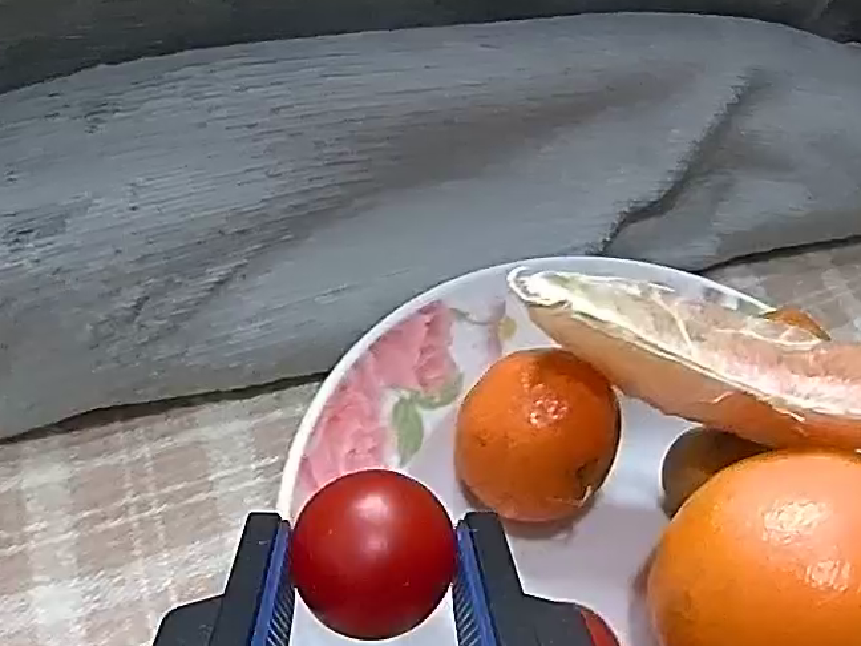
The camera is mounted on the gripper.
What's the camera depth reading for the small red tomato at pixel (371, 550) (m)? That's 0.112 meters.
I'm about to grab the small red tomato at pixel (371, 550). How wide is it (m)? It measures about 0.024 meters.
